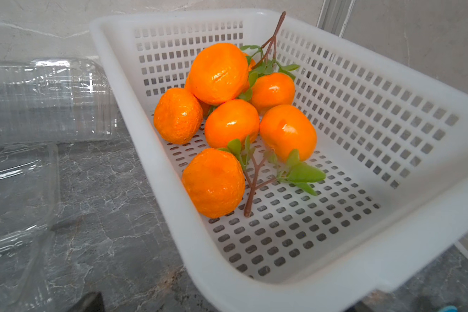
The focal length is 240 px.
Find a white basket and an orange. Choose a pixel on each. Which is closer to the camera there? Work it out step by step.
White basket: at (424, 156), depth ≈ 21.8 cm
Orange: at (213, 181), depth ≈ 19.0 cm
Compare the depths: 19.0 < 21.8
Closer to the camera: orange
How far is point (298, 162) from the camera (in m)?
0.232
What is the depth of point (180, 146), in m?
0.268
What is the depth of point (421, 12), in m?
0.307
